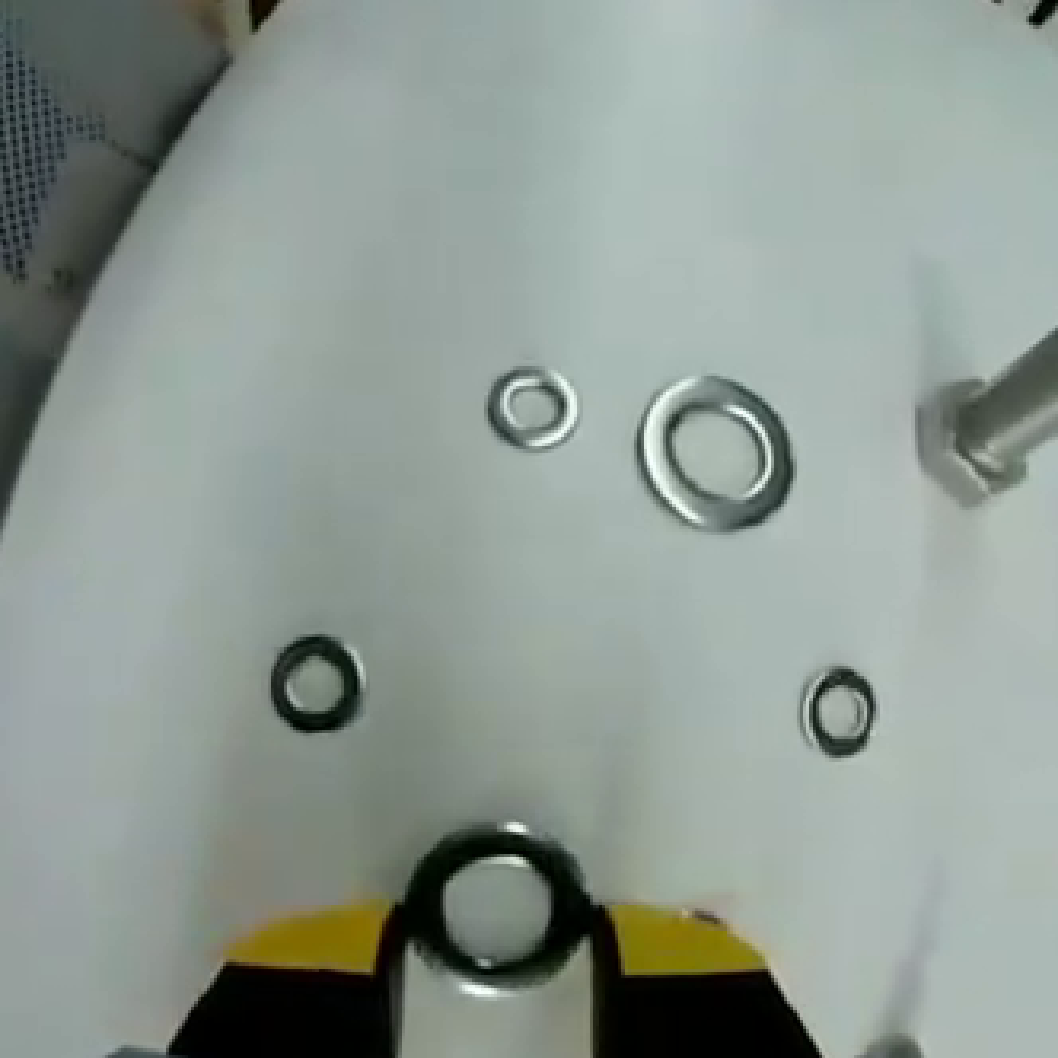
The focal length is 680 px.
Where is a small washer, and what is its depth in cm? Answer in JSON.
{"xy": [533, 438], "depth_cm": 14.0}
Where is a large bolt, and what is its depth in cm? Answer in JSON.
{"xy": [979, 431], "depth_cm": 12.0}
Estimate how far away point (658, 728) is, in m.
0.129
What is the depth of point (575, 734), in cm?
12.9
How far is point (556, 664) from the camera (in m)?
0.132
